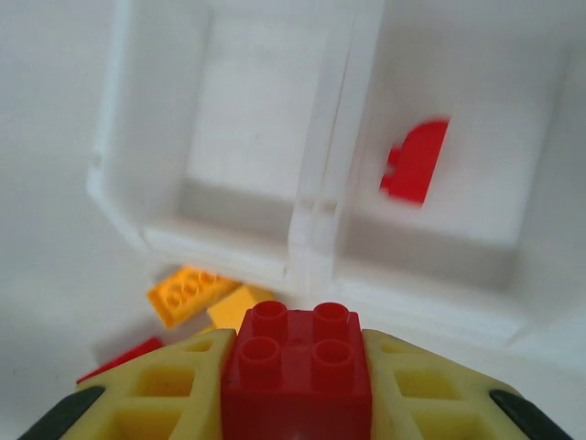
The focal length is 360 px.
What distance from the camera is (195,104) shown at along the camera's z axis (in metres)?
0.250

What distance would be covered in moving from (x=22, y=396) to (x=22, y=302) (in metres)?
0.080

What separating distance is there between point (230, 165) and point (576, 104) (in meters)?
0.199

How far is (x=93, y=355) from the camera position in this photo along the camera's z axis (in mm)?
284

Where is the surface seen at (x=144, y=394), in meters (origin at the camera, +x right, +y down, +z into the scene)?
(-0.026, 0.031, 0.063)

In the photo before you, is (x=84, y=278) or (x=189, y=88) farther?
(x=84, y=278)

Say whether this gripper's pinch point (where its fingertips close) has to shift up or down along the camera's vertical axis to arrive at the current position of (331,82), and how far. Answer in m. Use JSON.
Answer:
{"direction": "up", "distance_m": 0.093}

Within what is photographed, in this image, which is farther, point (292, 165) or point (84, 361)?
point (84, 361)

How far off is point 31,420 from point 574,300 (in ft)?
1.289

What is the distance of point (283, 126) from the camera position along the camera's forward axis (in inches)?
9.53

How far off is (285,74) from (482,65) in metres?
0.120

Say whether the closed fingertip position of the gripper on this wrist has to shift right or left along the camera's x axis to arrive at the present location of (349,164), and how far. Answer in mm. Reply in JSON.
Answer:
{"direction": "right", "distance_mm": 24}

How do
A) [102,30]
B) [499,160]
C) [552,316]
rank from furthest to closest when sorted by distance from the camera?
[102,30], [499,160], [552,316]

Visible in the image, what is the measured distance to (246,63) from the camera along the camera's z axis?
0.803 ft

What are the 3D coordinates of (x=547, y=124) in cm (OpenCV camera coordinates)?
(14.3, -5.3, 19.8)

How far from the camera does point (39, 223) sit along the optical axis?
29.0 cm

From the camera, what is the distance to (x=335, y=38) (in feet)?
0.502

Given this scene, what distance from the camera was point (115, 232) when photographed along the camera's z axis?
27.4 cm

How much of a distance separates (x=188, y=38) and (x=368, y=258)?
17.9 centimetres

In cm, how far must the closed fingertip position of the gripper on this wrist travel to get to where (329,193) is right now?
7.9

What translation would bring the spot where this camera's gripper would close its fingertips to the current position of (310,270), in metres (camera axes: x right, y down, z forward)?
(0.008, -0.009, 0.083)

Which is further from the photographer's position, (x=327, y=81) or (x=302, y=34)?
(x=302, y=34)

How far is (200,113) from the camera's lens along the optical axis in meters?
0.253

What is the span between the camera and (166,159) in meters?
0.231

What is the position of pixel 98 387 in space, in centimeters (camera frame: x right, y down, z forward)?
(-3.4, 2.9, 6.3)

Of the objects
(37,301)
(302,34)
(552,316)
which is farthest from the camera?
(37,301)

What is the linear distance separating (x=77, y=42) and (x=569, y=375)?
15.91 inches
